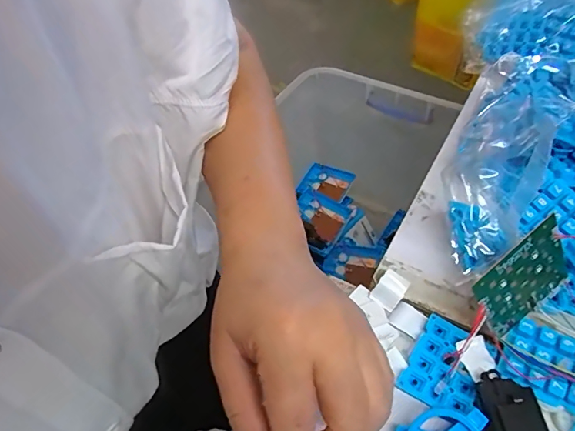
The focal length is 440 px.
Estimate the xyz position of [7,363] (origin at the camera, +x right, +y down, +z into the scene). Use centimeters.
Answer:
(-12.4, 6.6, 20.5)

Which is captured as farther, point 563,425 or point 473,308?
point 473,308

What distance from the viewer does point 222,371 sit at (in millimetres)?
229

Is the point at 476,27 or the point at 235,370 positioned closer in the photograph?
the point at 235,370

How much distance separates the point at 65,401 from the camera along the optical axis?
0.223 m

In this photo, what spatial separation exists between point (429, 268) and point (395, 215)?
907 mm

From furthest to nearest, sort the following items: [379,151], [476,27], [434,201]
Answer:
[379,151] > [476,27] > [434,201]

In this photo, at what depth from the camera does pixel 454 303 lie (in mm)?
321

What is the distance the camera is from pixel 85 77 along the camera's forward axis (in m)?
0.236

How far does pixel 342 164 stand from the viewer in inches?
52.00

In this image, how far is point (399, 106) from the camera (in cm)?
100.4

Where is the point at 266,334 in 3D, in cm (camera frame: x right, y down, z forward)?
(-0.9, 5.5, 20.5)

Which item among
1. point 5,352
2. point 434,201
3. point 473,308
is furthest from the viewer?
point 434,201

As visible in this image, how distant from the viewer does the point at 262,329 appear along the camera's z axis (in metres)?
0.207

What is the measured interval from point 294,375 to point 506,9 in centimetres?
51.0

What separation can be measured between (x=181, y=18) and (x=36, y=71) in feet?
0.329

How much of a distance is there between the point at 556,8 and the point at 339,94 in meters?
0.814

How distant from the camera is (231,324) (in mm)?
226

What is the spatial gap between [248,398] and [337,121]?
1140 mm

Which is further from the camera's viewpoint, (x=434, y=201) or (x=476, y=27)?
(x=476, y=27)

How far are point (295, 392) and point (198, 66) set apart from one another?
21.1cm

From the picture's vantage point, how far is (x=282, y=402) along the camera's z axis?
0.196 meters

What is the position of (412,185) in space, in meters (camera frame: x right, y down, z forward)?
(0.341, -0.083, 1.177)
